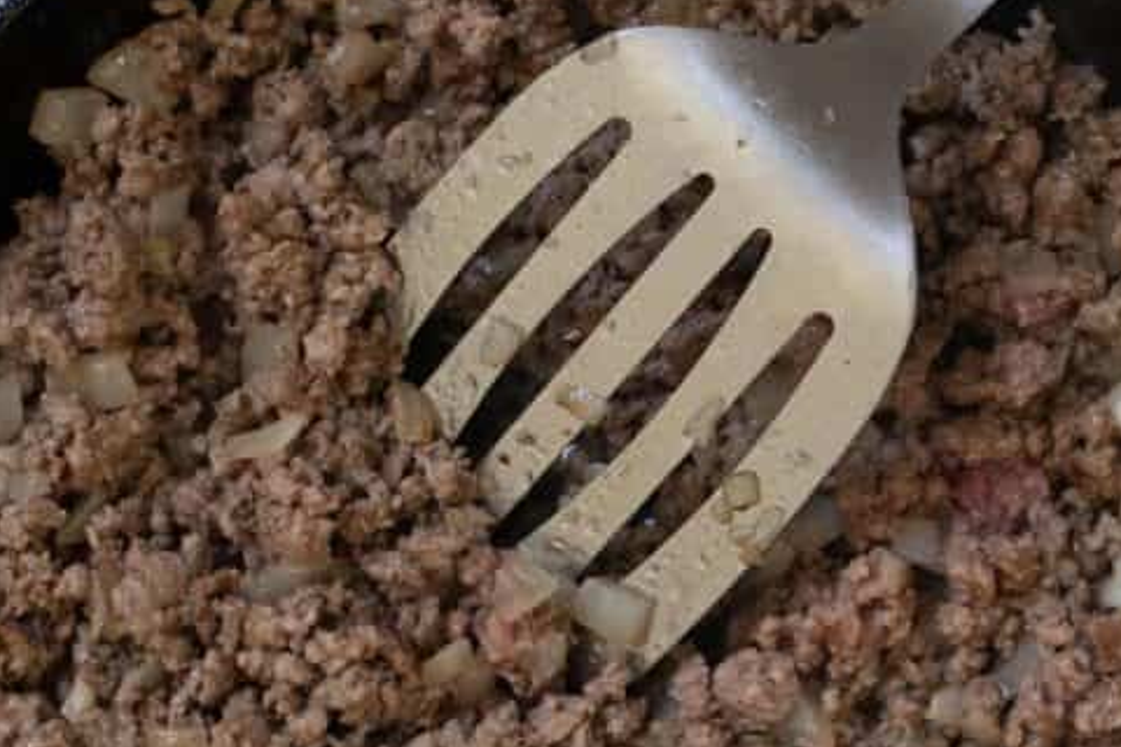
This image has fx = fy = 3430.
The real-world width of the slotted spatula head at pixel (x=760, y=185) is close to 8.3 cm.
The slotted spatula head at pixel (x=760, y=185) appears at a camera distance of 56.4 cm.
